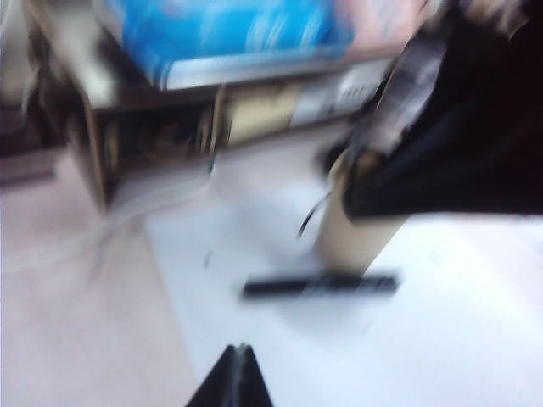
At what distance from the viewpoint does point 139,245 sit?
33.6 centimetres

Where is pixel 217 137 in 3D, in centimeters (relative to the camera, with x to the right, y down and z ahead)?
(-6.1, -6.6, 38.3)

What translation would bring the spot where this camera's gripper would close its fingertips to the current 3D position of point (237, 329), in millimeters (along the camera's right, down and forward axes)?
(-23, 59, 205)

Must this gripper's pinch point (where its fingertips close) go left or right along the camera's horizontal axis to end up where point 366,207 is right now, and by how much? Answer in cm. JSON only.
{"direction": "right", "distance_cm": 4.9}

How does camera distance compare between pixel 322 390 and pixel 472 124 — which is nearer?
pixel 472 124

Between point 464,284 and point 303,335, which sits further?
point 464,284

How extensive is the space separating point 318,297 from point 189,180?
18.1 centimetres

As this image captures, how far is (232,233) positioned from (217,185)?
6.8cm

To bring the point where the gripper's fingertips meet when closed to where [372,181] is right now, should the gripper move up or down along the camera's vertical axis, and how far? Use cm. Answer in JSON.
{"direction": "up", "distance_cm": 4.8}

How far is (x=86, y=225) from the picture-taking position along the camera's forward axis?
0.340 metres

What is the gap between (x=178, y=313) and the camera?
0.299 metres

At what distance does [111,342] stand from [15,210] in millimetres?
156

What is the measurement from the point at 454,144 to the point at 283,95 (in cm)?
27.2

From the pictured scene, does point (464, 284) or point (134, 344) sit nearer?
point (134, 344)

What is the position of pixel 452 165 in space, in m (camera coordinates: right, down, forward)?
(0.068, -0.015, 0.151)

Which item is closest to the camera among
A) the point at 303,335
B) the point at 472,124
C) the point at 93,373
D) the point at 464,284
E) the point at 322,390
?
the point at 472,124

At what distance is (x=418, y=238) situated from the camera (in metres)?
0.414

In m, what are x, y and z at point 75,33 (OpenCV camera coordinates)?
(-0.178, -0.150, 0.339)

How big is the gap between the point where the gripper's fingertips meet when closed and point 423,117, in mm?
130

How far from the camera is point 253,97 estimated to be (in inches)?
14.78

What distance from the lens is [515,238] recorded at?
1.464 ft

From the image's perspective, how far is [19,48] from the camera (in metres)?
0.428

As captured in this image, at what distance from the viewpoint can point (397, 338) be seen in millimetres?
322

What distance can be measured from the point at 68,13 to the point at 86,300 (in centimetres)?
26.6

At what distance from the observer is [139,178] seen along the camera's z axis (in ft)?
1.290

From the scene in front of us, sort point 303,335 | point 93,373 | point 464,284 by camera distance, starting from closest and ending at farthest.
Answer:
point 93,373 < point 303,335 < point 464,284

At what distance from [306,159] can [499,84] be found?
1.084 ft
